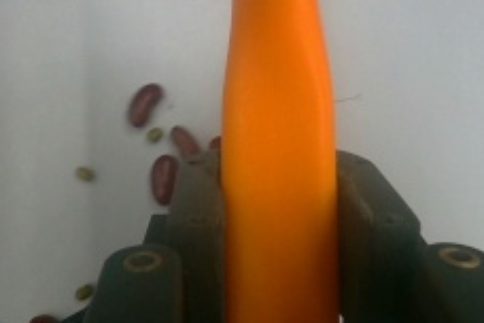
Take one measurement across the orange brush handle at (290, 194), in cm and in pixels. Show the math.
Actual size: about 2.0 cm
Endpoints: (224, 196), (336, 194)
Size in the image = sqrt((336 - 224)^2 + (196 - 194)^2) = 112 px
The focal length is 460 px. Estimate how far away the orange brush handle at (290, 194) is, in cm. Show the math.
Depth = focal length * actual size / size in the image = 460 * 2.0 / 112 = 8.2 cm
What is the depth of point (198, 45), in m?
0.166
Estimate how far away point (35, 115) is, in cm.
14.2
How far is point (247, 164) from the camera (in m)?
0.077
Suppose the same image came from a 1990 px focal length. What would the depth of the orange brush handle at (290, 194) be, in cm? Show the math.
Depth = focal length * actual size / size in the image = 1990 * 2.0 / 112 = 35.5 cm
